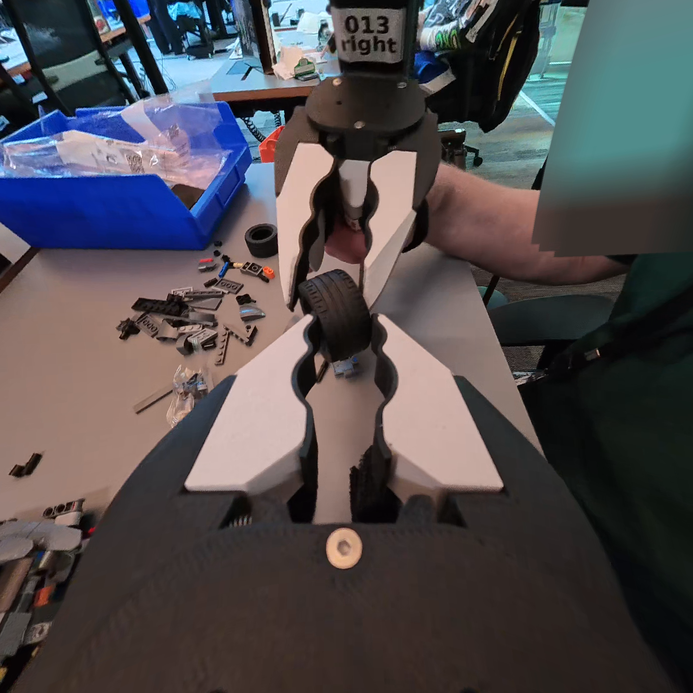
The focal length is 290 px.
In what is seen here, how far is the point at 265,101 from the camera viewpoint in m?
1.31

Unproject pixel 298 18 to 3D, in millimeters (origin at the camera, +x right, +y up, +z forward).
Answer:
(-318, 2165, 1919)

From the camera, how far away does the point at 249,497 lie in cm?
6.2

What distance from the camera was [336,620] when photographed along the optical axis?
0.04 metres

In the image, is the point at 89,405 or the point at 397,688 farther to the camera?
the point at 89,405

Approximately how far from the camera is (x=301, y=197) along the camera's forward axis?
0.531 ft

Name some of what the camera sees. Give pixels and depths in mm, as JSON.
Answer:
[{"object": "grey table", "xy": [74, 375], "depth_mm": 287}, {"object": "small bag", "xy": [187, 390], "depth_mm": 244}, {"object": "treaded tyre", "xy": [335, 314], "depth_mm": 127}, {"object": "blue bin", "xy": [113, 210], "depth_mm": 344}, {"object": "loose tyre", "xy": [262, 240], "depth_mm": 354}]

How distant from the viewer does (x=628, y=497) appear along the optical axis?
228 millimetres

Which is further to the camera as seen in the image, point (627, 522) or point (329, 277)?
point (627, 522)

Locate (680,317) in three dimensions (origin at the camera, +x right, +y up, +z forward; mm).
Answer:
(252, 22, 219)

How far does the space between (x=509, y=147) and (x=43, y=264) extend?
9.194 ft

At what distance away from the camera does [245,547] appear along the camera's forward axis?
49 mm

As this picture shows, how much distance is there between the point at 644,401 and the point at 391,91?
29.2 centimetres

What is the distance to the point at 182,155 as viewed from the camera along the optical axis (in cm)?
40.9

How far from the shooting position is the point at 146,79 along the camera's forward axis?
297.1 centimetres

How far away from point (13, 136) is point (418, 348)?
628 millimetres

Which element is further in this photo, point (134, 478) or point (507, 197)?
point (507, 197)

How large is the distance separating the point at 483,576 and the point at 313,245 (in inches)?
7.01
